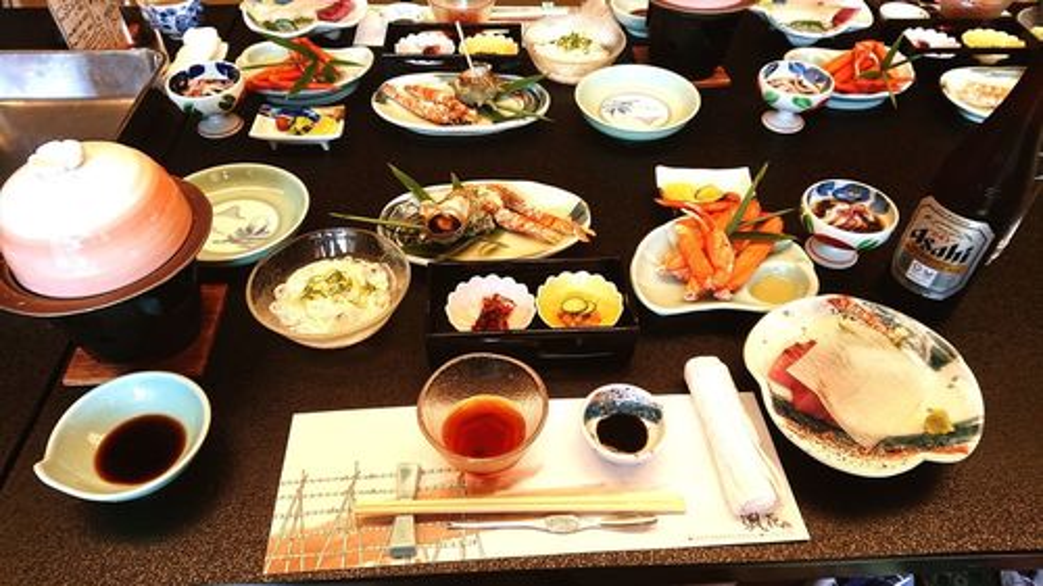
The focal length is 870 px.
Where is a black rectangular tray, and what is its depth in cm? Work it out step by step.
Pixel: (537, 332)
Endpoints: (428, 309), (637, 324)
Apparent span = √((637 - 428)² + (324 - 309)²) = 210 px
Actual span ≈ 17.8 cm
Depth = focal length × actual span / apparent span = 870 × 17.8 / 210 = 73.7 cm
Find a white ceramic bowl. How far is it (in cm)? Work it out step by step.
Pixel: (113, 416)
Endpoints: (38, 476), (203, 393)
Apparent span = √((203 - 38)² + (476 - 393)²) = 185 px
Actual span ≈ 14.5 cm
Depth = focal length × actual span / apparent span = 870 × 14.5 / 185 = 68.2 cm
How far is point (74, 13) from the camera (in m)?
1.059
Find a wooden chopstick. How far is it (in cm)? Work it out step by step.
Pixel: (532, 503)
Endpoints: (353, 507), (683, 503)
Apparent span = √((683 - 353)² + (507 - 503)²) = 330 px
Actual span ≈ 24.6 cm
Depth = focal length × actual span / apparent span = 870 × 24.6 / 330 = 64.9 cm
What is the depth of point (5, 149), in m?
1.071
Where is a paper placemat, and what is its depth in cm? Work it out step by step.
Pixel: (549, 464)
Endpoints: (278, 493), (787, 484)
Apparent span = √((787 - 278)² + (493 - 484)²) = 509 px
Actual span ≈ 39.7 cm
Depth = focal length × actual span / apparent span = 870 × 39.7 / 509 = 67.9 cm
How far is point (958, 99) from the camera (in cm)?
106.8
